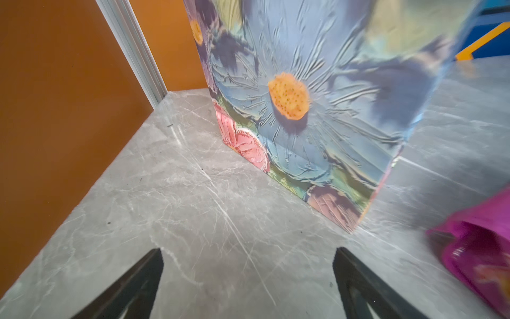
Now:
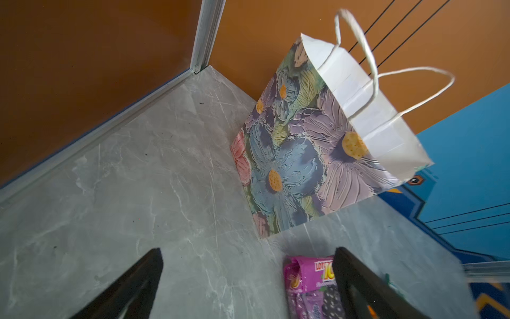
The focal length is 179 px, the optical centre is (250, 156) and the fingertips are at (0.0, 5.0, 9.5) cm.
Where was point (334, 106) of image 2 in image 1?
out of view
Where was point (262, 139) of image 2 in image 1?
[225, 59]
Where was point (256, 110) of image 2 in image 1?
[198, 41]
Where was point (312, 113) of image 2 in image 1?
out of view
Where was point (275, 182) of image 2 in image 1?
[290, 100]
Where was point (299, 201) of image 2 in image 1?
[360, 60]
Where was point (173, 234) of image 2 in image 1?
out of view
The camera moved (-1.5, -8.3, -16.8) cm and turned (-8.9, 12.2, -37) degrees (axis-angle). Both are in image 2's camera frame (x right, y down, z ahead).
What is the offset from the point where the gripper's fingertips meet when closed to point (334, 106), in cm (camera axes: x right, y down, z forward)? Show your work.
Same point in image 1: out of view, so can't triangulate
Depth ≈ 19.6 cm
Right of the camera ≈ 9.3 cm
Down from the camera ≈ -5.1 cm
From the fingertips = (right, down, depth) - fingertips = (9.3, -5.1, 19.6) - (0.0, 5.0, 9.5) = (9.3, -10.1, 10.1) cm
If I closed now, would that point be between the fingertips? no
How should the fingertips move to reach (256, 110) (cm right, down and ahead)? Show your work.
Same point in image 1: (198, 41)
Lens distortion: small
With the camera's turn undone = (198, 41) rotated by (8.9, -12.2, 37) degrees = (254, -31)
Shift in y = -31 - 110 = -141 px
Pixels from centre = -31 - 156 = -187 px
Depth = (focal length × move down - pixels from centre × move ahead) / shift = (179 × (-8.3) - (-187) × (-16.8)) / (-141) = (-1485.7 - 3141.6) / (-141) = -4627.3 / (-141) = 32.8 cm
Right of the camera ≈ 1.2 cm
Down from the camera ≈ -7.9 cm
From the fingertips = (right, down, depth) - fingertips = (1.2, -7.9, 32.8) - (0.0, 5.0, 9.5) = (1.2, -12.9, 23.3) cm
If I closed now, would that point be between the fingertips? no
